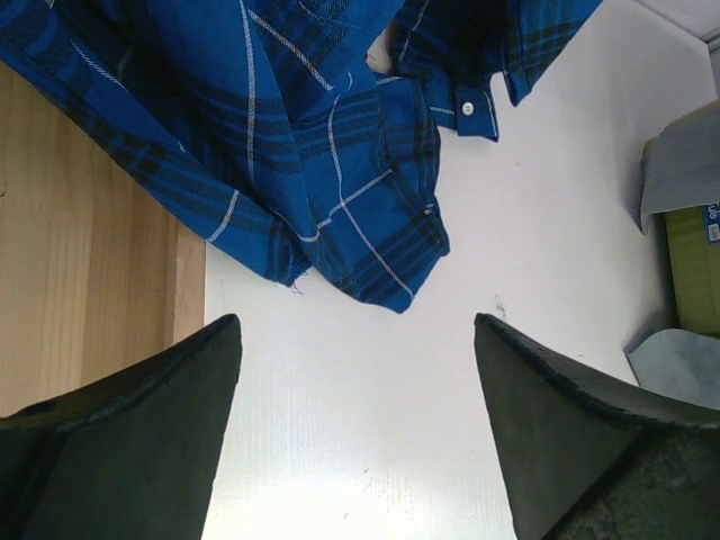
Q1. Looking down the gripper's axis, how far ahead of the tips is the blue plaid shirt at (245,109)?
A1. About 11.2 cm.

Q2. Tell me if the tool tip is pointed at the blue plaid shirt at (245,109) with no more than 4 cm of miss. (yes/no)
A2. No.

